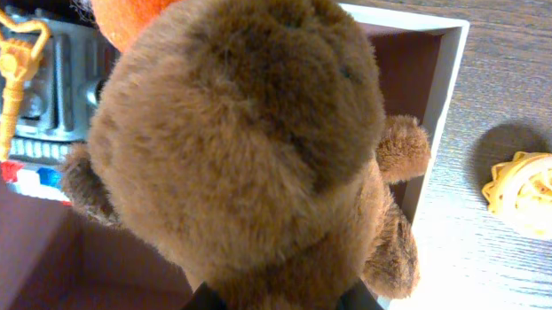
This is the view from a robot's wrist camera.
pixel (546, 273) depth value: 0.20 m
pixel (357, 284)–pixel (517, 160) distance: 0.17 m
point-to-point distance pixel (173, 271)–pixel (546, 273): 0.27 m
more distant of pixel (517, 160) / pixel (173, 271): pixel (173, 271)
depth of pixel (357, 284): 0.07 m
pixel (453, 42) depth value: 0.17 m
